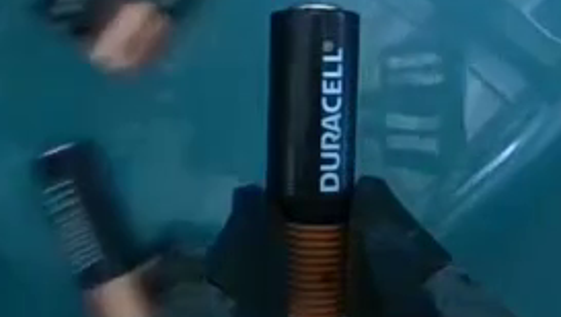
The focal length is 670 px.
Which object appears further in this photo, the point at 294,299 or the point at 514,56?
the point at 514,56

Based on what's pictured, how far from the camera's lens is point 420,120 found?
0.513ft

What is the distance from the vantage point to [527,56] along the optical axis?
0.154m

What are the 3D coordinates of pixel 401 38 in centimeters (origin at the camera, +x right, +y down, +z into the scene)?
(2.7, -2.7, 15.2)

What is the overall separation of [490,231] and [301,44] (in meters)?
0.081

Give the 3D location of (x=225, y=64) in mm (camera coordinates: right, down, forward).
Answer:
(-13, -21, 151)

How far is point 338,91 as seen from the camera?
0.098m

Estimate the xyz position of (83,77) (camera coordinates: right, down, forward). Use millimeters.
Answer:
(-46, -19, 150)

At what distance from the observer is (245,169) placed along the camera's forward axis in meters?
0.156

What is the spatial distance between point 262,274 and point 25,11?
10.1 centimetres

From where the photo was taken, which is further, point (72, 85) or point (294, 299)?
point (72, 85)

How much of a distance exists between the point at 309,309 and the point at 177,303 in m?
0.022

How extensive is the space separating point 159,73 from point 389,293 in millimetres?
94

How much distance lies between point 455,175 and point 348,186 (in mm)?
67

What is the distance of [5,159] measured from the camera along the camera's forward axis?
0.501 feet

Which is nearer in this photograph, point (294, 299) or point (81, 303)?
point (294, 299)

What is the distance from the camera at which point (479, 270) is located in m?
0.153

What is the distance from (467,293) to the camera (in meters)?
0.073

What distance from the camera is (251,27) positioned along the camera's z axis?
0.490 ft

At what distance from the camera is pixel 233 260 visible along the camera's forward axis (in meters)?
0.079
